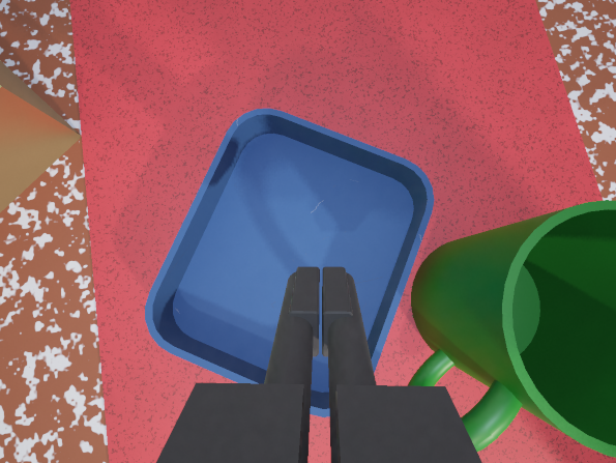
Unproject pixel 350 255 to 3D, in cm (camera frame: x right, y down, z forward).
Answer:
(2.4, 1.4, 18.3)

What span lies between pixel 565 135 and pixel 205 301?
23.9cm

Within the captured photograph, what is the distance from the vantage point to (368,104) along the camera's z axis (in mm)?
200

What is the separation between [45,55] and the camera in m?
0.212

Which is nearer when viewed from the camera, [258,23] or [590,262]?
[590,262]

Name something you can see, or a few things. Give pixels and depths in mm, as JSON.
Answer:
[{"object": "mug", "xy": [554, 323], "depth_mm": 163}, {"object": "tray", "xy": [277, 226], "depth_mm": 186}]

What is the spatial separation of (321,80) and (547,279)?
0.568 feet

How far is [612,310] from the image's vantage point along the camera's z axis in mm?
132

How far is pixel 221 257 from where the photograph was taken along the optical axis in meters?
0.184

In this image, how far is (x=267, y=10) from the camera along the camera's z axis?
0.693 ft

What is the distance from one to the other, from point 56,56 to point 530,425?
0.359 m

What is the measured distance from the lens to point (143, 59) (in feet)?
0.681

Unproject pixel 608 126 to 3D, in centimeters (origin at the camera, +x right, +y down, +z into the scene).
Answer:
(19.0, -6.6, 19.7)

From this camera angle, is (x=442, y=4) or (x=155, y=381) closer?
(x=155, y=381)

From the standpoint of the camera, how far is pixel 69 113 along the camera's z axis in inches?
8.08

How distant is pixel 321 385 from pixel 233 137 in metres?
0.142

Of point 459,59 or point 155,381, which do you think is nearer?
point 155,381

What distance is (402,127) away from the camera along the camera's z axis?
19.7 centimetres
